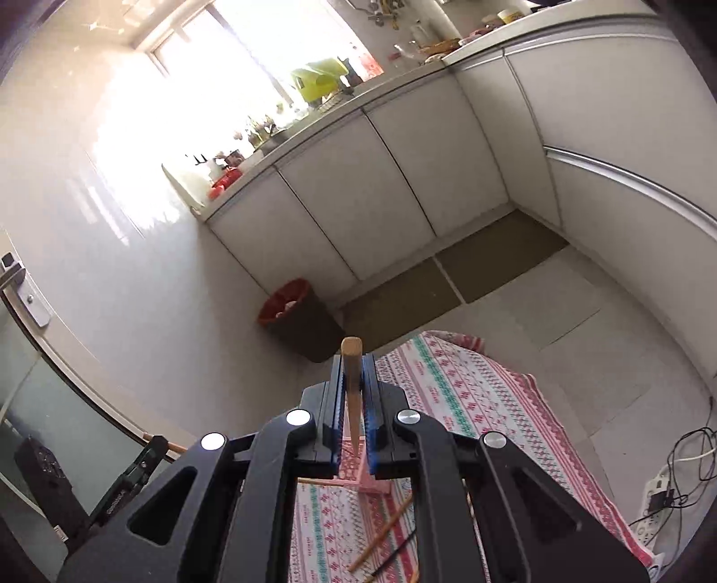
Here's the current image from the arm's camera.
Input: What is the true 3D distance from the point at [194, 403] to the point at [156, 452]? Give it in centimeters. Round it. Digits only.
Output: 57
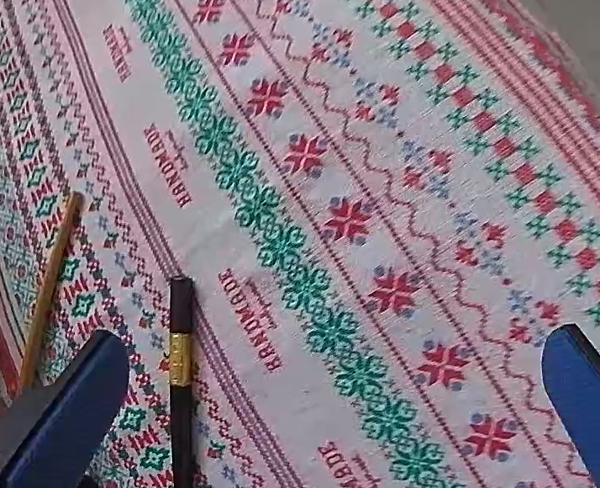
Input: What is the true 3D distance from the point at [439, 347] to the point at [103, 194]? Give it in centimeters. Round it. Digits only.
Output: 15
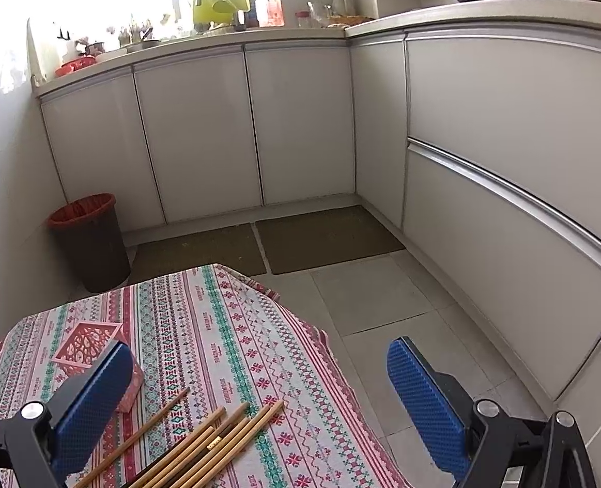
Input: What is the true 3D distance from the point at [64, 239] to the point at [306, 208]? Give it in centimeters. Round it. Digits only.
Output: 96
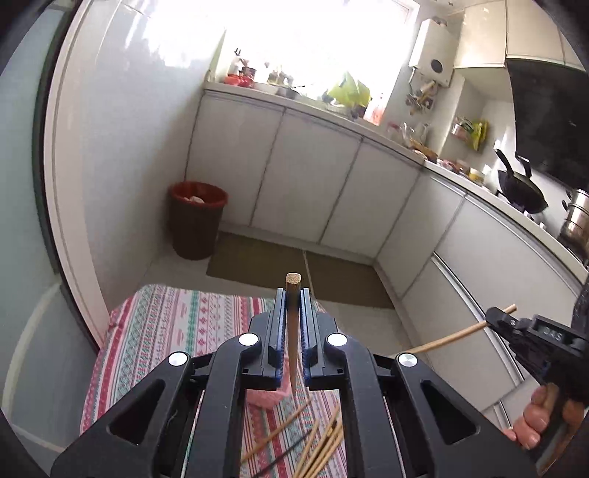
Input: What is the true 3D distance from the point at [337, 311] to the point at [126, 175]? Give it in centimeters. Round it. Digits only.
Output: 99
